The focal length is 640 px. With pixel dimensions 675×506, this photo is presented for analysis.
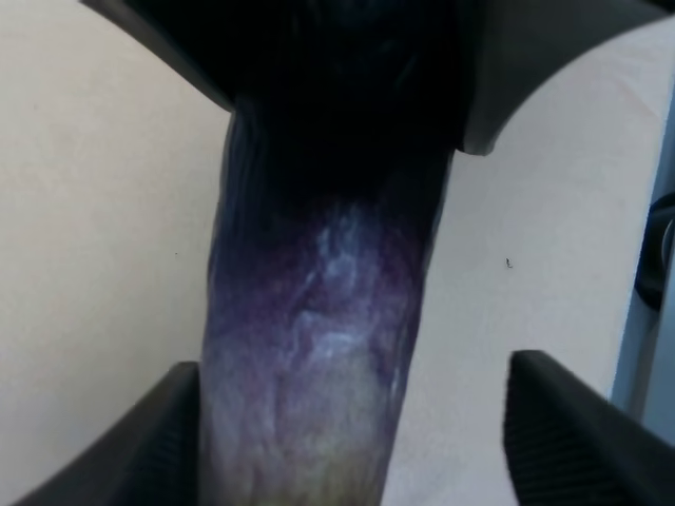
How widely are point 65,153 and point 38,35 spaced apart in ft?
0.215

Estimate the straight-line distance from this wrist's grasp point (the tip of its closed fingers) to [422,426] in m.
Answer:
0.210

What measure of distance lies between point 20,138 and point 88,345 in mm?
117

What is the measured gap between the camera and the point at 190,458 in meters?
0.105

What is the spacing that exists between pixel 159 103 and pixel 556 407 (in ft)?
0.955

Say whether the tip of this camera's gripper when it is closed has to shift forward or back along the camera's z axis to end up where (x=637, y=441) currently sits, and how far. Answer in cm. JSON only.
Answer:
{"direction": "back", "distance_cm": 3.4}

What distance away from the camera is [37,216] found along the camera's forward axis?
0.346 m

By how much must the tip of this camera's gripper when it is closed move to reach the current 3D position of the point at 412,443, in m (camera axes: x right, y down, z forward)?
(0.032, 0.065, 0.199)

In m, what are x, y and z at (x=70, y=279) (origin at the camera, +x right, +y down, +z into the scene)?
(-0.143, 0.014, 0.344)

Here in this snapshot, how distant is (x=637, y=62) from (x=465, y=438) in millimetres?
198

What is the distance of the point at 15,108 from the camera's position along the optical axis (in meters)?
0.348

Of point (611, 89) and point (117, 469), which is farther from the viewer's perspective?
point (611, 89)

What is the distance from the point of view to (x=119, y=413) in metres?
0.339

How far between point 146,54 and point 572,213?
0.231m

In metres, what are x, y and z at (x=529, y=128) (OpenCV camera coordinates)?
(0.092, -0.061, 0.314)

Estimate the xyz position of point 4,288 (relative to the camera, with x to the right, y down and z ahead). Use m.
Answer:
(-0.180, 0.018, 0.348)

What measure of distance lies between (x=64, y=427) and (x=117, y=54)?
0.199 meters

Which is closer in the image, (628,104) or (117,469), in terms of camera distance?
(117,469)

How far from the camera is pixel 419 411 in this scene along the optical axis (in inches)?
12.55

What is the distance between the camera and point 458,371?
31.7 centimetres

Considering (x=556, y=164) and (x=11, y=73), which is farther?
(x=11, y=73)

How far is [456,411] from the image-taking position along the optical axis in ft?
1.038

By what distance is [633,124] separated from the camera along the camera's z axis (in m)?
0.308

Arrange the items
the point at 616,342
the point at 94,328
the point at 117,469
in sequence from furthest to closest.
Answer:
the point at 94,328 → the point at 616,342 → the point at 117,469

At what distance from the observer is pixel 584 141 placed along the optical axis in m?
0.311

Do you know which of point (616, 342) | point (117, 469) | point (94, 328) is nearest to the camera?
point (117, 469)

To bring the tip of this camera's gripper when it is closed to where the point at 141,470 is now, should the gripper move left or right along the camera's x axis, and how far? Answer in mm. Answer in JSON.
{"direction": "left", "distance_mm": 30}
